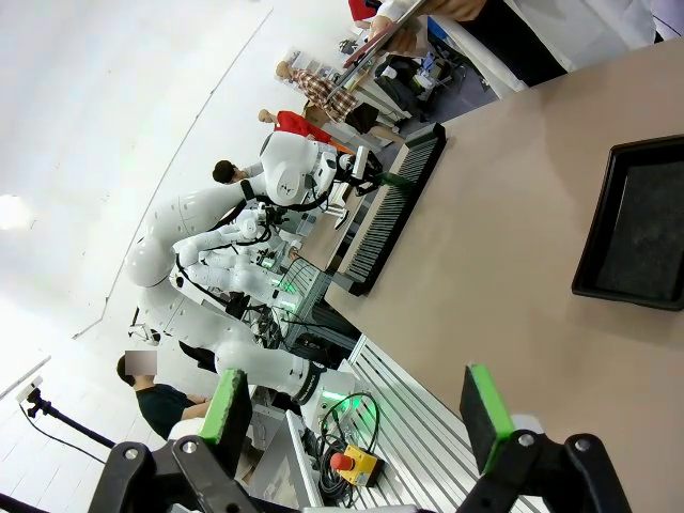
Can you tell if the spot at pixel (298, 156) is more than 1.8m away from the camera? nope
